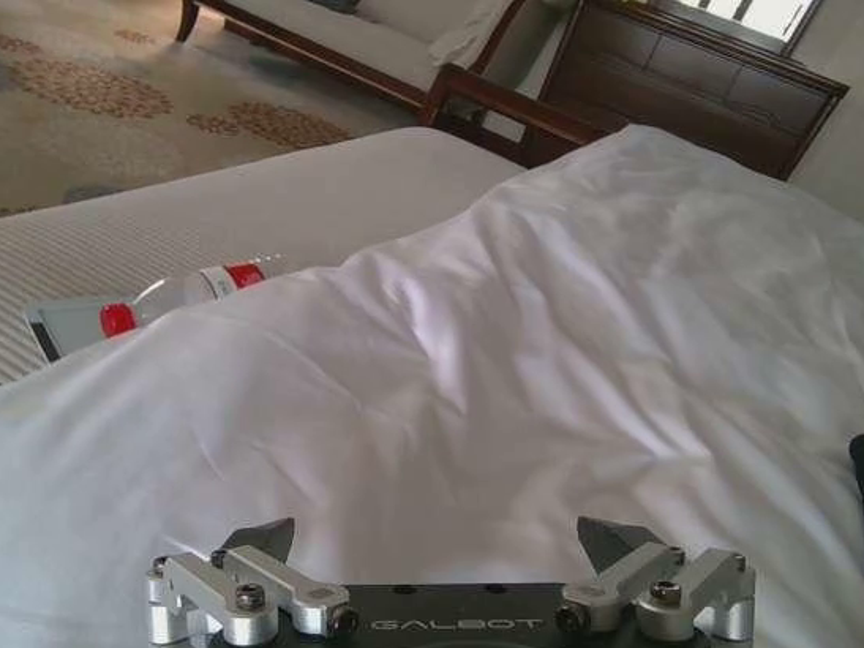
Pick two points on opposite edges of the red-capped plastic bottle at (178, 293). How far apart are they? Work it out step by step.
True size ≈ 18.8 cm
Edges: (99, 321), (281, 257)
Size in the image = √((281 - 99)² + (321 - 257)²) = 193 px
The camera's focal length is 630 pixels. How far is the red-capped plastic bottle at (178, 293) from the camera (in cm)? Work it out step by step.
Depth = focal length × true size / size in the image = 630 × 18.8 / 193 = 61.4 cm
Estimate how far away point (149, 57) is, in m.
2.813
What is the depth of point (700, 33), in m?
2.550
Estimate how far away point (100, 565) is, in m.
0.191
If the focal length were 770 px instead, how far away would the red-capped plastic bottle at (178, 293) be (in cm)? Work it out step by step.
Depth = focal length × true size / size in the image = 770 × 18.8 / 193 = 75.0 cm
